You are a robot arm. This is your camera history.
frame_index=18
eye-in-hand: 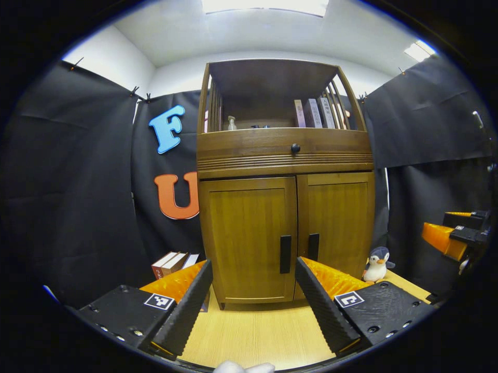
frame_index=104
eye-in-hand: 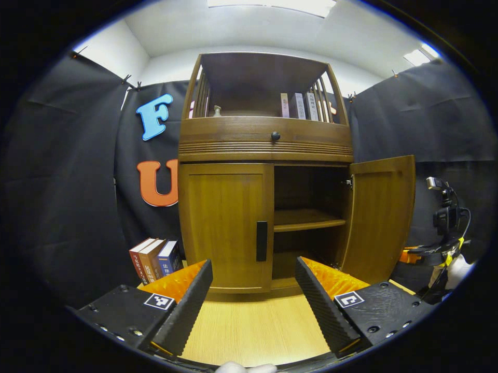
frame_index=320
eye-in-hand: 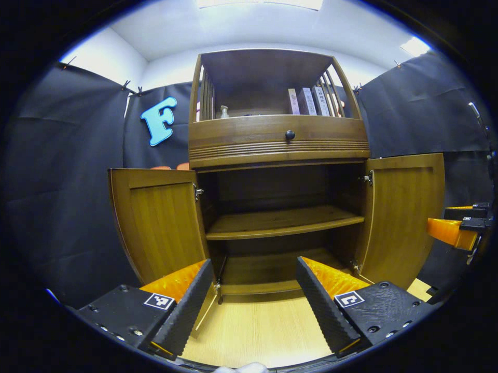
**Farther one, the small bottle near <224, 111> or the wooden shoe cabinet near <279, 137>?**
The small bottle.

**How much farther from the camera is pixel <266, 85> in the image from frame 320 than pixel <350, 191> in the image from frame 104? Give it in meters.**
0.220 metres.

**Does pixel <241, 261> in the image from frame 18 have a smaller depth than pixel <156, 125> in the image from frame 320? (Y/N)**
Y.

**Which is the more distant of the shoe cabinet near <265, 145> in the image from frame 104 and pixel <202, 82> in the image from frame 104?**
Pixel <202, 82> in the image from frame 104.

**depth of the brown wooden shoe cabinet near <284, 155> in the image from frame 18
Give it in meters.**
0.421 metres.

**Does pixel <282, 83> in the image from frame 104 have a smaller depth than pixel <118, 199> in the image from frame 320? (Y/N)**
N.

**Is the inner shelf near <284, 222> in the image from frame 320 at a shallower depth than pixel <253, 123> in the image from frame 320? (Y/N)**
N.

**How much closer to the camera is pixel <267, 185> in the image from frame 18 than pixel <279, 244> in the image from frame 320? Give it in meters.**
0.373 metres.

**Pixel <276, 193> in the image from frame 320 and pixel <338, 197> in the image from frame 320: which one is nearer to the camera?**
Pixel <338, 197> in the image from frame 320.

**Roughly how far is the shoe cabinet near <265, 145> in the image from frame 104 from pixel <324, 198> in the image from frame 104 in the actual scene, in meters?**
0.388 metres.

